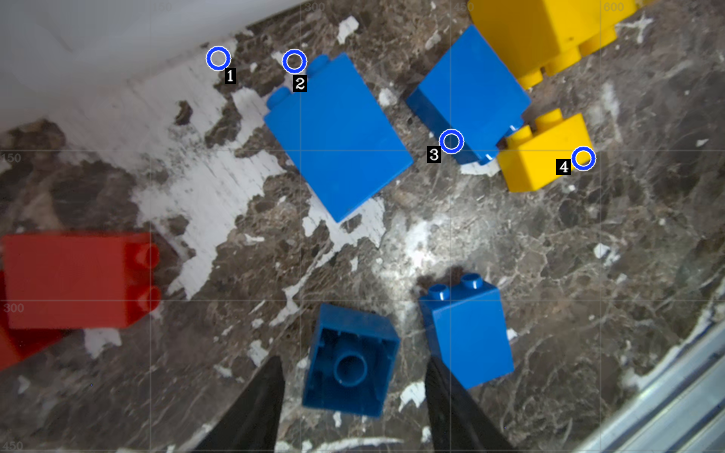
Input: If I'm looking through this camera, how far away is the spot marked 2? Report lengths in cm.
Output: Approximately 10.6 centimetres.
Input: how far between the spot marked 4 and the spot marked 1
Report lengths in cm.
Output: Approximately 15.8 centimetres.
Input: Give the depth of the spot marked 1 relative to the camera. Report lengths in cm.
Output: Approximately 10.3 centimetres.
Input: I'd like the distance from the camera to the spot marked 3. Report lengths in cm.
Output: Approximately 10.9 centimetres.
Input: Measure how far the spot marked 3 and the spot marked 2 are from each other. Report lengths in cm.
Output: Approximately 7.3 centimetres.
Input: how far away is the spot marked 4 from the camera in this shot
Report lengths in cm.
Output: Approximately 10.9 centimetres.
